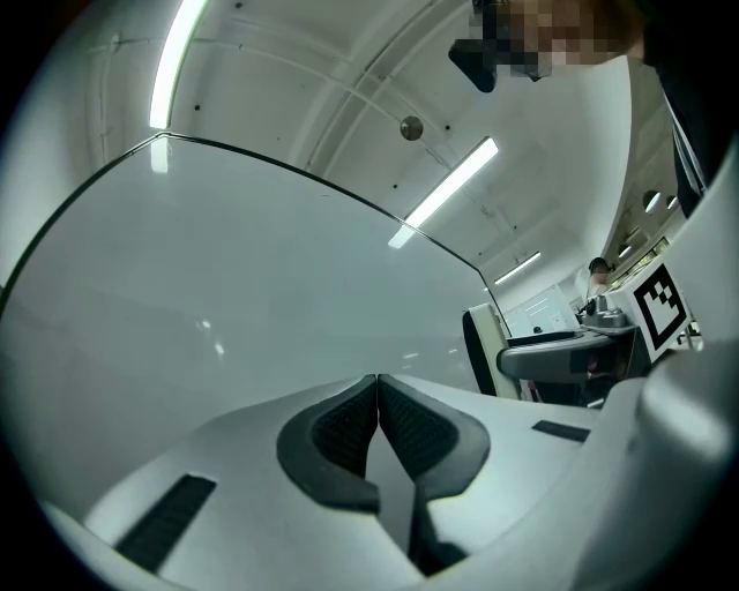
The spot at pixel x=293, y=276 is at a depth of 0.195 m.
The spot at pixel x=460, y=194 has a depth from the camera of 2.330 m.
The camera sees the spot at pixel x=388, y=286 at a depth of 0.291 m.
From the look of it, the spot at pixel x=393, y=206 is 2.494 m from the camera.
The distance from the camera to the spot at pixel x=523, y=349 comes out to 0.119 m.
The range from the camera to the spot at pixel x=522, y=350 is 0.119 m.
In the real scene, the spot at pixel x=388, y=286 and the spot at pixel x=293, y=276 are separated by 0.154 m, point to point.
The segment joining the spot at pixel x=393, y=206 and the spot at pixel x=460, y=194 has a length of 1.079 m.
